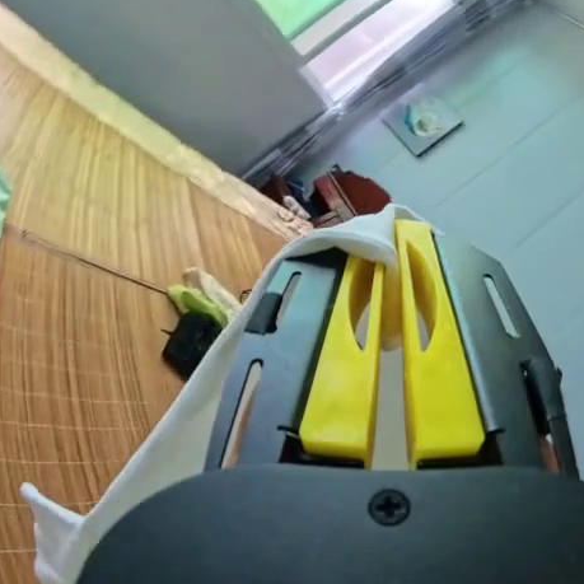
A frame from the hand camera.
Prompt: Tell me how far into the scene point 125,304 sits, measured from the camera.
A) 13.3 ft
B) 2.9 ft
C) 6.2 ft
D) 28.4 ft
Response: B) 2.9 ft

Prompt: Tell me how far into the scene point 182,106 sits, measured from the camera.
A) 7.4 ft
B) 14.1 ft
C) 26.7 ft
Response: A) 7.4 ft

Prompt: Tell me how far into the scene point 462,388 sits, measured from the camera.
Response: 0.2 ft

